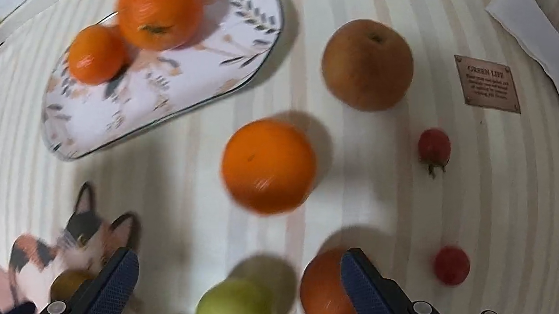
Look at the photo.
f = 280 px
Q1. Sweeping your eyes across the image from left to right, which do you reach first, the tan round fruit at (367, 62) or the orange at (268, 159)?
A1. The orange.

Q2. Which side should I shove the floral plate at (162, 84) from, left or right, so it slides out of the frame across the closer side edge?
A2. Right.

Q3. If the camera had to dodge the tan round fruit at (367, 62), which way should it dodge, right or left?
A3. Left.

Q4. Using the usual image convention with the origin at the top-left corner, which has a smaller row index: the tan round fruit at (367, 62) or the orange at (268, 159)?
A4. The tan round fruit.

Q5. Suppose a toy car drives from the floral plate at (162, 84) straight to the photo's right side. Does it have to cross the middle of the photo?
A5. Yes.

